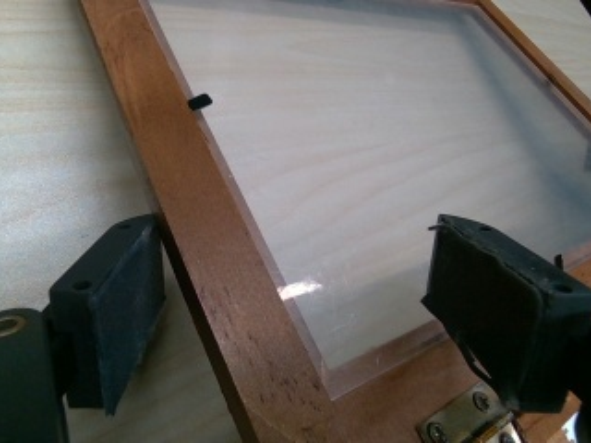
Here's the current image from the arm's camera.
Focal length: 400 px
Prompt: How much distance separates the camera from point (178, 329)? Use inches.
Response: Approximately 4.4 inches

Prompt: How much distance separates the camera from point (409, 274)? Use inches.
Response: Approximately 6.5 inches

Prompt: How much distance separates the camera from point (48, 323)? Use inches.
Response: Approximately 2.4 inches

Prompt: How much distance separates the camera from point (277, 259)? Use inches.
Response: Approximately 5.4 inches

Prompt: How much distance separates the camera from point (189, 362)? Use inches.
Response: Approximately 4.3 inches

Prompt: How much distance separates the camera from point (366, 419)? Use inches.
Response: Approximately 2.8 inches

